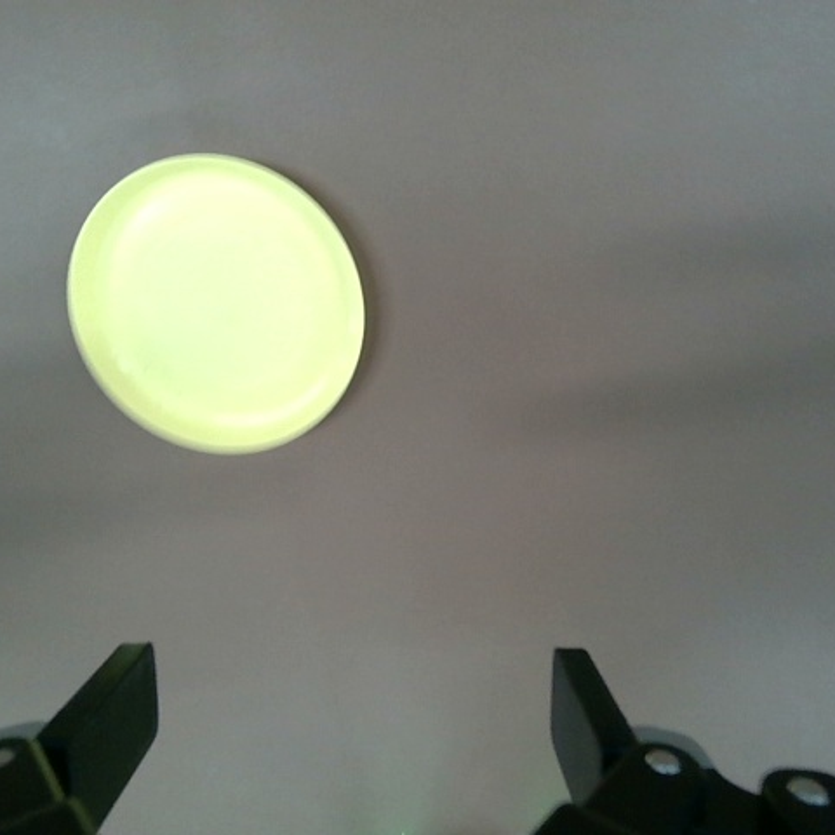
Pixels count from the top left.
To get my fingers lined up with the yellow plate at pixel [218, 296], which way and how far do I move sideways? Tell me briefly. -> About 0.107 meters to the left, I think.
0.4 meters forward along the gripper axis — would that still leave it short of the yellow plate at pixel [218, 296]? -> no
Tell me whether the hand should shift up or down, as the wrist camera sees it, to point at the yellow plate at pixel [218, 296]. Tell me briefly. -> Needs to go up.
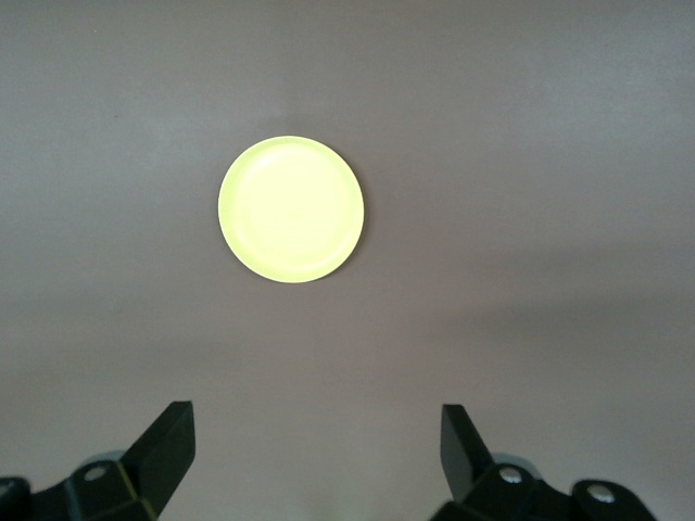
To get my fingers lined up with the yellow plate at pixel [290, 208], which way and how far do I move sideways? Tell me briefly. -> About 0.063 meters to the left, I think.
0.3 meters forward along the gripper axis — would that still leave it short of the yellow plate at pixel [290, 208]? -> yes
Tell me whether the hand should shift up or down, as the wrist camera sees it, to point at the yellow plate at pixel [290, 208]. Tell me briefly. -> Needs to go up.
